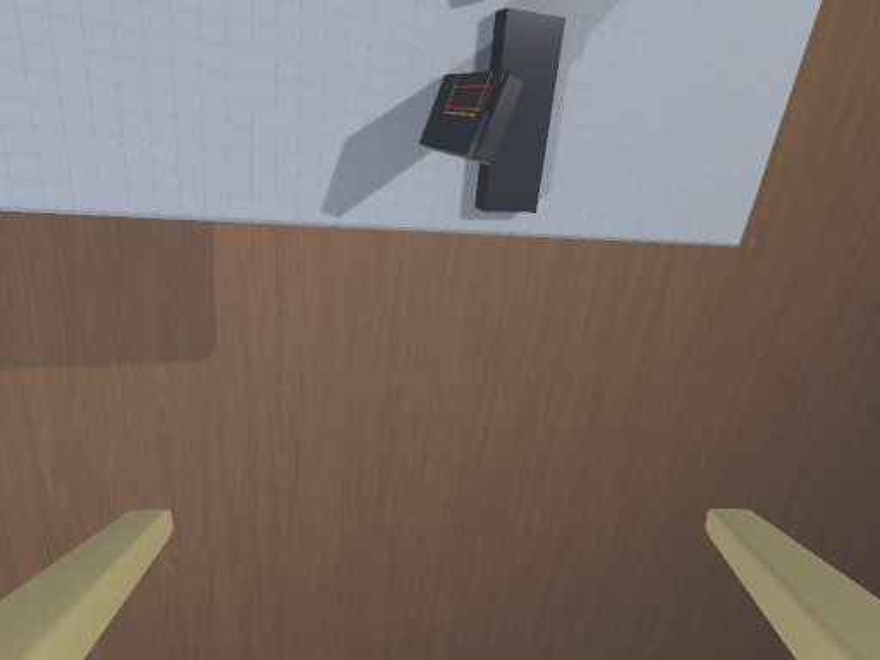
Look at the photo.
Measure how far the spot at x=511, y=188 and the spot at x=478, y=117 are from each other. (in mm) Approx. 58 mm.
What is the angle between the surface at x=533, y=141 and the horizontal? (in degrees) Approx. 0 deg.
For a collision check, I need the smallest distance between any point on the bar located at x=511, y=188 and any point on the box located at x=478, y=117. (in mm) Approx. 13 mm.
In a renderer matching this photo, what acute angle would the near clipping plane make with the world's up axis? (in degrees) Approx. 58 deg.
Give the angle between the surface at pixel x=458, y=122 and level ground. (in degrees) Approx. 90 deg.
